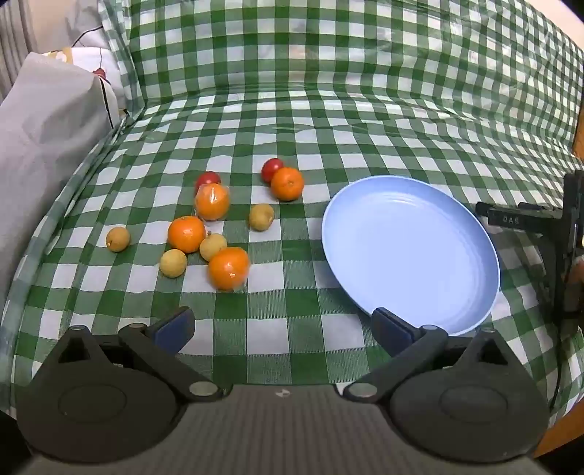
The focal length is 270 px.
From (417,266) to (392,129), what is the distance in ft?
0.919

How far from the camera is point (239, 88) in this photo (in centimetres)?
49.2

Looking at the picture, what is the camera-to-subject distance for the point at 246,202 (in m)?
0.314

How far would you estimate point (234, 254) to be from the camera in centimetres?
23.1

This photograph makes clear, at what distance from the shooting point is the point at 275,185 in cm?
30.6

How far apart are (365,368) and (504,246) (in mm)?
258

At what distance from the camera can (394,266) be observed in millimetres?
252

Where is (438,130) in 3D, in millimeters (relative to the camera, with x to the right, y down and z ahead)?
(295, -216, 427)

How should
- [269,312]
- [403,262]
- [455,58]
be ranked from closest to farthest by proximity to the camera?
[269,312], [403,262], [455,58]

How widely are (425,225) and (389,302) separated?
0.117 m

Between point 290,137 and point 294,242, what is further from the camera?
point 290,137

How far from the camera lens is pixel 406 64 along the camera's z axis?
0.458 metres

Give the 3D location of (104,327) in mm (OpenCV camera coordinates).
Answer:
(-166, 77, 201)

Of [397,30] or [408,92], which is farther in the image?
[408,92]

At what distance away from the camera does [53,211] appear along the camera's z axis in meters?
0.252

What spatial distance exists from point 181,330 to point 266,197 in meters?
0.229

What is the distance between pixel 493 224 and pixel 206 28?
589 millimetres

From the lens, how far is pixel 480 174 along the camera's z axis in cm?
35.9

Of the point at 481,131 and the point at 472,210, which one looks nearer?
the point at 472,210

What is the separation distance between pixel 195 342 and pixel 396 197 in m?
0.269

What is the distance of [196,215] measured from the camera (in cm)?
28.8

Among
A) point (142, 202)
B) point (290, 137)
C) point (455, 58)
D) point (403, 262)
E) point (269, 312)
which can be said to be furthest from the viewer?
point (455, 58)

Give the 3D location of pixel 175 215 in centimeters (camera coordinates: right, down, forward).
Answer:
(-12.7, -3.3, 29.4)
